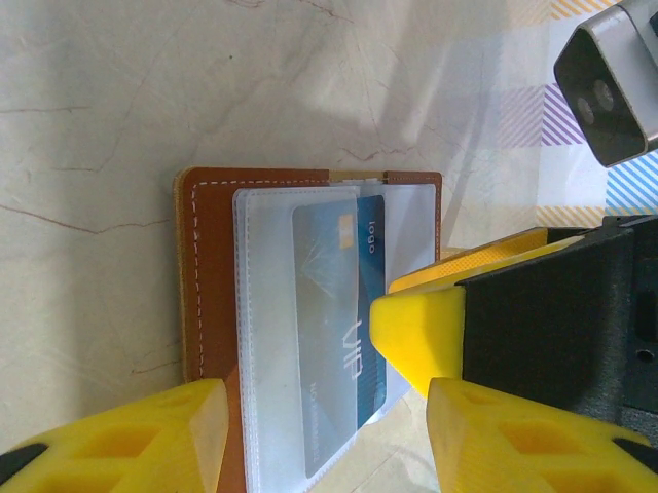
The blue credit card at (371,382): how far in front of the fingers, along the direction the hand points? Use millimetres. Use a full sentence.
Measured along the approach axis, the fingertips are short of the blue credit card at (371,382) by 49 millimetres.
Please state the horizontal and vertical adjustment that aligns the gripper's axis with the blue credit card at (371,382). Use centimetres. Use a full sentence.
The sideways and vertical offset from the gripper's axis to the blue credit card at (371,382) is 1.8 centimetres to the right and 4.3 centimetres down.
